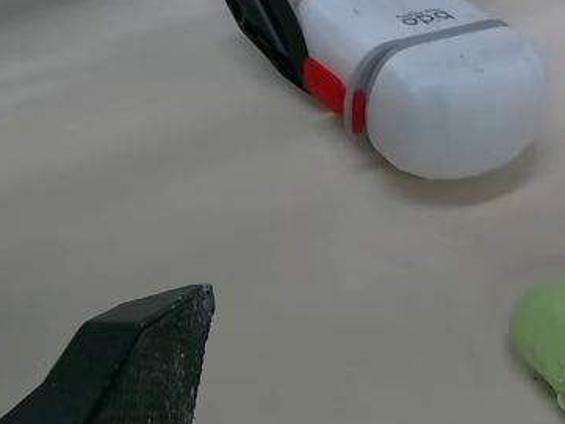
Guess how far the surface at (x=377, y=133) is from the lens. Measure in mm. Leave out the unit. 210
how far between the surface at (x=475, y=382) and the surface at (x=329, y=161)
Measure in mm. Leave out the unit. 98
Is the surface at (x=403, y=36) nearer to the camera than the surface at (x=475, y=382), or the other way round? surface at (x=475, y=382)
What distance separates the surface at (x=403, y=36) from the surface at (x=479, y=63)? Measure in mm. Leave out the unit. 28
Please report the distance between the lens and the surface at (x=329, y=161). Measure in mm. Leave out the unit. 223
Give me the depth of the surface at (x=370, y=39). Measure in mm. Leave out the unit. 211
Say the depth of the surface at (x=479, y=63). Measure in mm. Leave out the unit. 197
